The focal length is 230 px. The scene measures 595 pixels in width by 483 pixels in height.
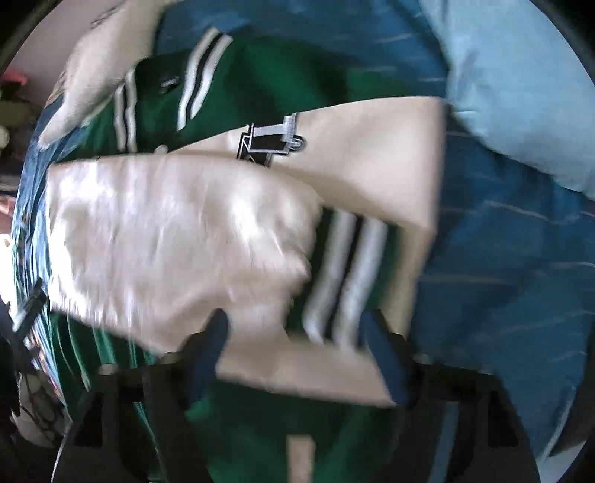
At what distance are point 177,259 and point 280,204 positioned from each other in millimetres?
107

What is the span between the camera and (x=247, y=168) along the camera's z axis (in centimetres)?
18.2

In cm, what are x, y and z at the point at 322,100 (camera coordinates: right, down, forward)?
(2.3, -14.0, 17.9)

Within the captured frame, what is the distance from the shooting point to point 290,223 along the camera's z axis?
0.586 ft

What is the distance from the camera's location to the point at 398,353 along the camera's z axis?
0.082m

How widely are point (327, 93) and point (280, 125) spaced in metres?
0.055

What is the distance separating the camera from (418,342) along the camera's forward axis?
0.196m

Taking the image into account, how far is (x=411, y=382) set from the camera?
68mm

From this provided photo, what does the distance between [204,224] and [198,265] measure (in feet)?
0.117

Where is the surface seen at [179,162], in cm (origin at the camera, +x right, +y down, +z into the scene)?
(-11.4, -8.4, 18.8)

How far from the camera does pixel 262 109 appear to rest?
189 mm

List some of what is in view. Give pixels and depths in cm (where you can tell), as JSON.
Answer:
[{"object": "light blue cloth", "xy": [521, 93]}, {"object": "green jacket", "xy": [260, 67]}, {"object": "bedspread", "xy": [502, 260]}, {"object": "green-and-white striped cuff", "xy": [346, 275], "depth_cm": 18.5}]

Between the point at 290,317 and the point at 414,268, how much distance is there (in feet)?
0.395

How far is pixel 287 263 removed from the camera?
0.180m

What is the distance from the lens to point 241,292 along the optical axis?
0.185 meters
